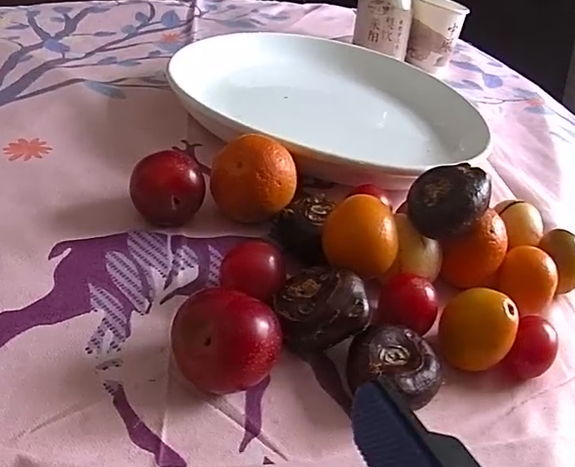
<question>So how much further back is the spot at 372,106 than the spot at 114,272, then? Give it in inches. Round it.</question>
<answer>8 in</answer>
<question>how far away is the spot at 455,221 from the camera in this shot
Give it in inches. Round it.</question>
<answer>9 in</answer>
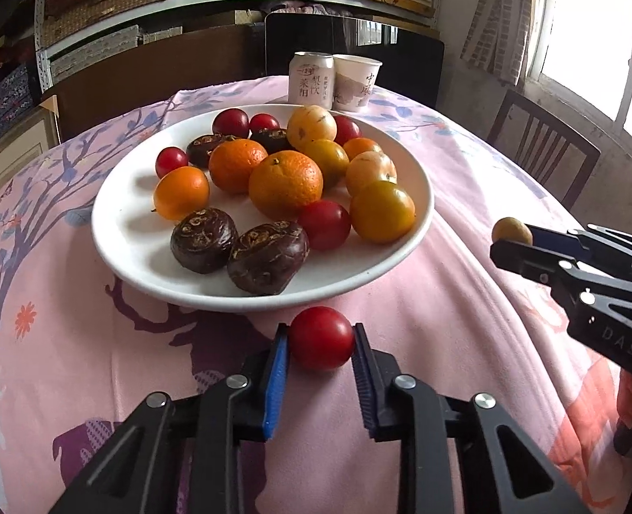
<question>So how much further back is the spot at 517,111 than the spot at 155,388, then? Give it in inches. Round it.</question>
<answer>18 in</answer>
<question>how far away is the spot at 291,481 from the camera in this shot
Give it in inches. Round it.</question>
<answer>3 in</answer>
